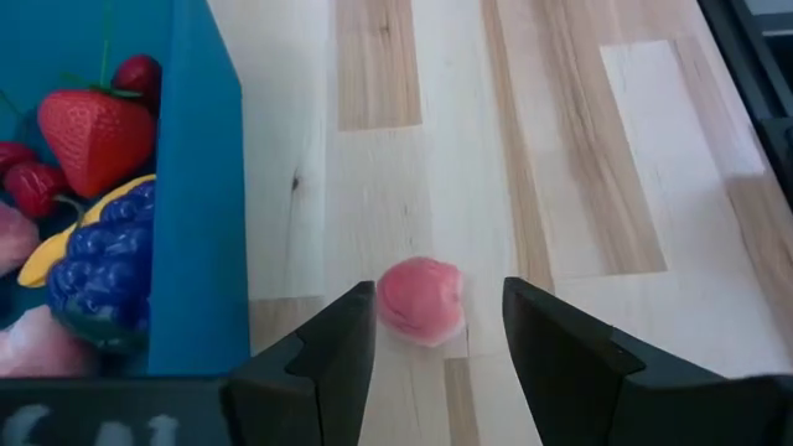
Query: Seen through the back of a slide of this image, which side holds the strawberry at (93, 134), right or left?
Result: Right.
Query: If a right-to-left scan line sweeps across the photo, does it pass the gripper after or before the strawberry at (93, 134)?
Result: Before.
